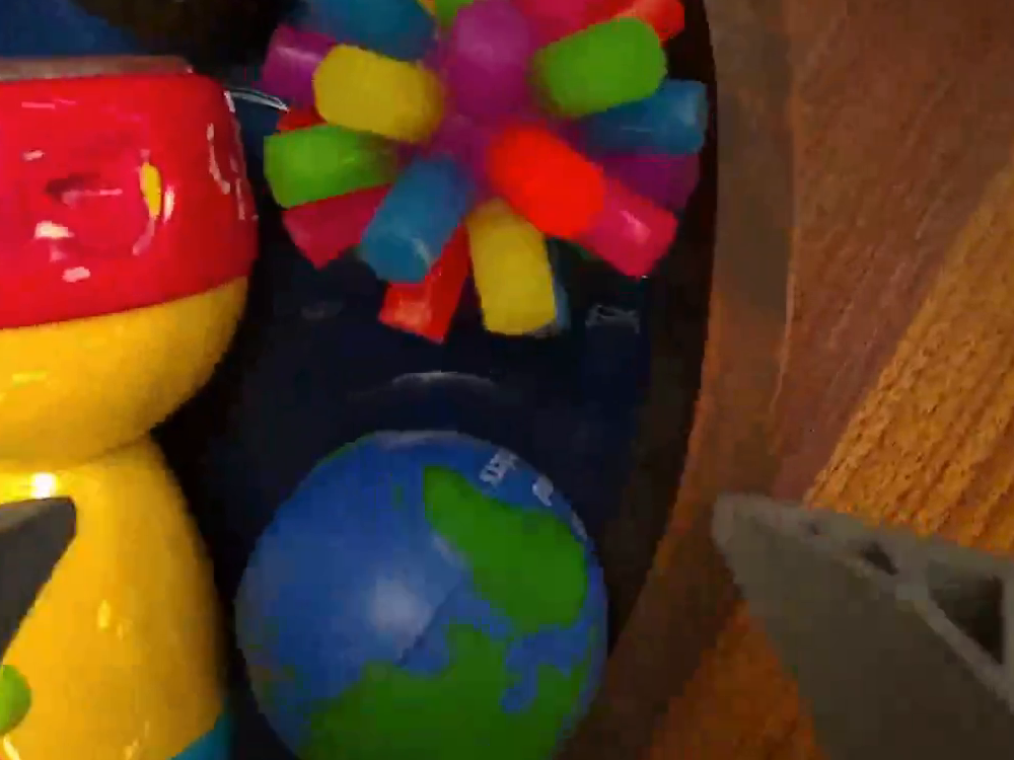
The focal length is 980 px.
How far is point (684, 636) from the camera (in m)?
0.170
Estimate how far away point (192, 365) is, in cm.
15.6
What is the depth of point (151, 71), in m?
0.149
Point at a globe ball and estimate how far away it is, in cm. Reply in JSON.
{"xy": [421, 621], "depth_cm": 14.3}
